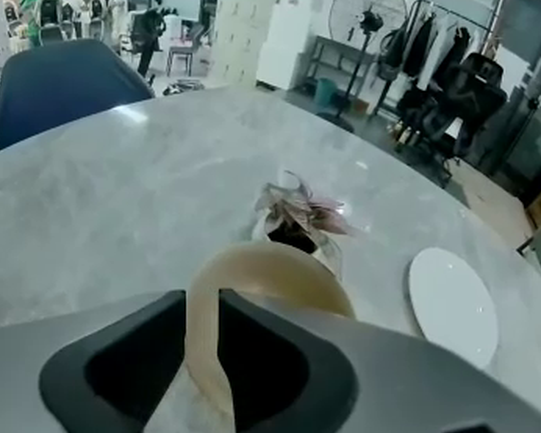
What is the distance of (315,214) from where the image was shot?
19.0 cm

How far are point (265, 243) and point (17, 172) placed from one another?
32.4 cm

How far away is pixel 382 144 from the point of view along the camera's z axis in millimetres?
2347

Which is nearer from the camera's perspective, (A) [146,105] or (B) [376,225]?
(B) [376,225]

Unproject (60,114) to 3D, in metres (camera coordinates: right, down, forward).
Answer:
(-0.489, -0.233, 0.380)

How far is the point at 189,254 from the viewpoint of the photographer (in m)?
0.21

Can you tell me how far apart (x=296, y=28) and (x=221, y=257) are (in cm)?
297.0

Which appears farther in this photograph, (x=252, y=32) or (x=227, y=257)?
(x=252, y=32)

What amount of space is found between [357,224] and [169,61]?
3924mm

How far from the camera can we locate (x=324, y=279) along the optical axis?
181mm

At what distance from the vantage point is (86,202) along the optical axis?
208 millimetres

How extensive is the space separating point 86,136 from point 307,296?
362 mm

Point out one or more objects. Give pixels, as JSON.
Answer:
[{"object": "plate", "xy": [452, 308]}]

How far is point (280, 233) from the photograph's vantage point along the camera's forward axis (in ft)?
0.64

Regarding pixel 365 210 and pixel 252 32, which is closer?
pixel 365 210

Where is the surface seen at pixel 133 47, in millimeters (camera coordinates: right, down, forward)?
(-1830, -2397, 2425)

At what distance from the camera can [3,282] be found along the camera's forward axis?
12.5 cm

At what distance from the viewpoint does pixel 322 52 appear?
2591mm
